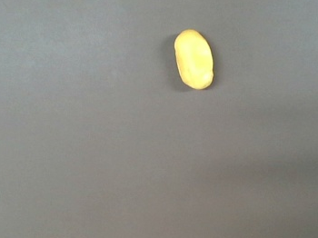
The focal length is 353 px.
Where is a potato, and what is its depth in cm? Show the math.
Location: (194, 60)
Edges: (190, 30), (198, 89)
Span in pixels = √((198 − 190)² + (89 − 30)²) = 60 px
Actual span ≈ 9.1 cm
Depth = focal length × actual span ÷ span in pixels = 353 × 9.1 ÷ 60 = 53.5 cm
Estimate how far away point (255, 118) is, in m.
0.599
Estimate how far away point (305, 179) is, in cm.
61.6
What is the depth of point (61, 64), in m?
0.600
